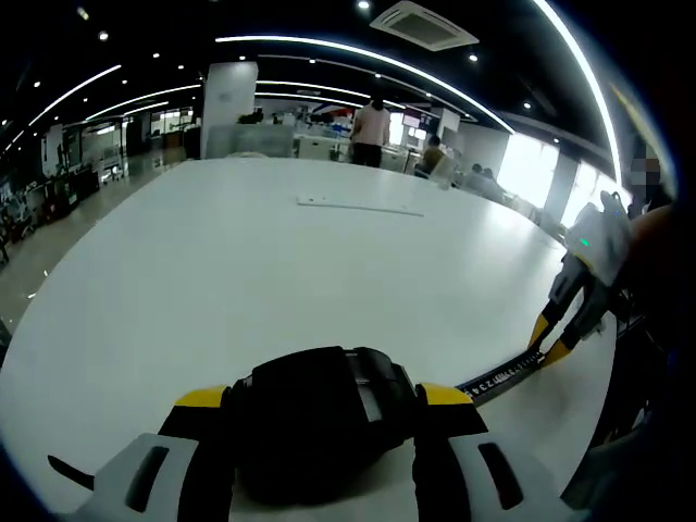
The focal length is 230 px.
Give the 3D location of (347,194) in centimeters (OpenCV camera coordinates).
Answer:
(2.9, -19.8, 54.5)

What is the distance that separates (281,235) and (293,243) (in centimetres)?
2.6

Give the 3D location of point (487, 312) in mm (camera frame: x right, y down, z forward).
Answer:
(201, 50, 256)

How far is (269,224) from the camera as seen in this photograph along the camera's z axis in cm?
34.4

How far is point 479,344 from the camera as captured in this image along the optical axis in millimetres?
208

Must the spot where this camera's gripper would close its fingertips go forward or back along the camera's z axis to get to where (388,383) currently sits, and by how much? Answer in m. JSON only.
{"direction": "back", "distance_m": 0.039}

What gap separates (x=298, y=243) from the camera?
311 millimetres

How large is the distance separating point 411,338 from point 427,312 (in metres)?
0.05

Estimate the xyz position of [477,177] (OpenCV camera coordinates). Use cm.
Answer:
(232.8, -158.8, 302.9)

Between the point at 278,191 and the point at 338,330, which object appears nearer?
the point at 338,330

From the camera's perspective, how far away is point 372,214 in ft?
1.49

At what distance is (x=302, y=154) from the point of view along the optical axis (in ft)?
9.03

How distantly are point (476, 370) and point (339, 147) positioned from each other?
330.4 centimetres

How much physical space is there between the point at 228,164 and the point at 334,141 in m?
2.58

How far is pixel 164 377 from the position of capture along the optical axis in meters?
0.13

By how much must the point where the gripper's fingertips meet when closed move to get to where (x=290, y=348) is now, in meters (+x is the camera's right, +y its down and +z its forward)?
(-0.039, 0.000, 0.061)

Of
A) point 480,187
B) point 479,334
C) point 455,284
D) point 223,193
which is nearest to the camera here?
point 479,334

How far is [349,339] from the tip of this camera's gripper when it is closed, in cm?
7.9

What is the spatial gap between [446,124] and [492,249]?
672.8cm

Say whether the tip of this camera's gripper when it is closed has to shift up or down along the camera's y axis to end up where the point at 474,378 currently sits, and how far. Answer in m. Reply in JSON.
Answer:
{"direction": "down", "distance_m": 0.033}

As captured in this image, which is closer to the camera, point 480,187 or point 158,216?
point 158,216

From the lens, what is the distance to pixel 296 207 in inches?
16.53

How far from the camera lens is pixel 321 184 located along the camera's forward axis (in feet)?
1.91

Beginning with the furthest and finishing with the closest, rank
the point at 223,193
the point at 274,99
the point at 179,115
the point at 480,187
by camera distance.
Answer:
the point at 274,99 → the point at 179,115 → the point at 480,187 → the point at 223,193

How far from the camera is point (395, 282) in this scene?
275 mm

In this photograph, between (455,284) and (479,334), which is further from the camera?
(455,284)

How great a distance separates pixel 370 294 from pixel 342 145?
10.582ft
